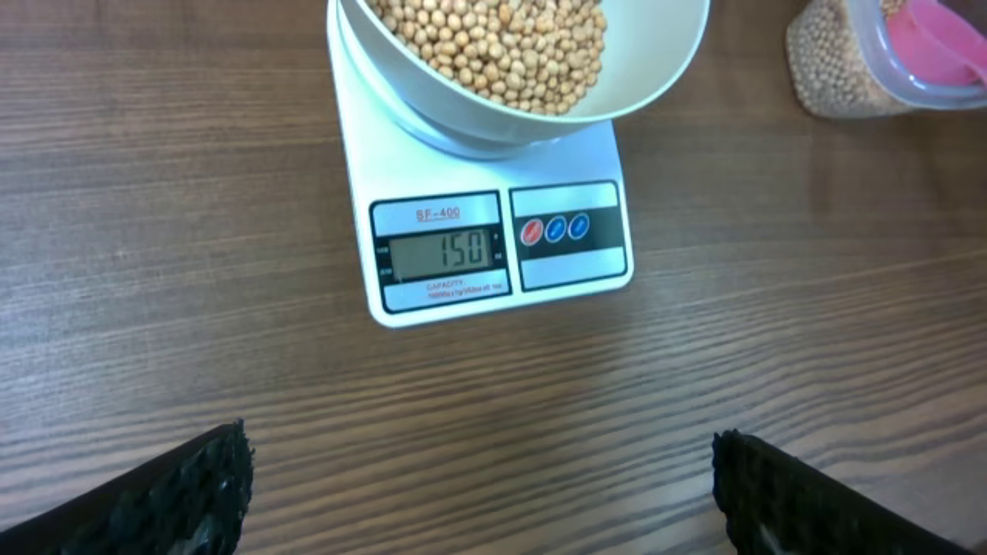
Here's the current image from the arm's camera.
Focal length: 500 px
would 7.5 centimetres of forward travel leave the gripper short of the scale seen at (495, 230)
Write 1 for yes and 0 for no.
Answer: 1
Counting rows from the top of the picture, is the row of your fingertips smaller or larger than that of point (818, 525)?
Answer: smaller
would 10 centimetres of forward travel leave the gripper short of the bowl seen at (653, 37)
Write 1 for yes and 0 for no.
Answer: 1
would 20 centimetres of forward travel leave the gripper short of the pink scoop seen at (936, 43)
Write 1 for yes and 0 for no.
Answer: 1
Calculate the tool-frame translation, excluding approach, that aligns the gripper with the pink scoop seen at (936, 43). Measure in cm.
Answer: 29.2 centimetres right, 6.7 centimetres up
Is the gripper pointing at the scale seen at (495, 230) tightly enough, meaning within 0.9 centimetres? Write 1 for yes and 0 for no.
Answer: 0
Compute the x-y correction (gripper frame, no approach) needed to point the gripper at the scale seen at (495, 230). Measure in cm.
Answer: 0.1 centimetres right, 2.1 centimetres down
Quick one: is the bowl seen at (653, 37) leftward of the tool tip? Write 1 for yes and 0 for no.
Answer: 0
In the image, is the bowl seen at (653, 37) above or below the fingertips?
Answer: above
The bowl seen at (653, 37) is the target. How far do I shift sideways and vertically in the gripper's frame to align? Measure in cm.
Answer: 7.6 centimetres right, 7.1 centimetres up
